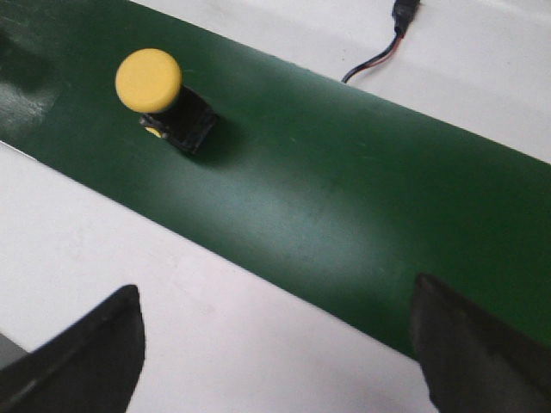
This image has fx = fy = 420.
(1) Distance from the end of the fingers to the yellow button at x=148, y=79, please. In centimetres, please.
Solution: about 17.5 cm
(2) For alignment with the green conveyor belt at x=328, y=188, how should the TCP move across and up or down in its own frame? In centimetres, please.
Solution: right: 3.3 cm, down: 2.5 cm
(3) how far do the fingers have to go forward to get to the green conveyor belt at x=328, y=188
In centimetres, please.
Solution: about 17.4 cm
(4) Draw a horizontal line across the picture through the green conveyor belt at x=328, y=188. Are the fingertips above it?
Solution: no
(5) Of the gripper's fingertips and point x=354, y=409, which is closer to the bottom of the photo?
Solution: point x=354, y=409
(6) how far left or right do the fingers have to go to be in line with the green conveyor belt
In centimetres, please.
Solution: right: 3.3 cm
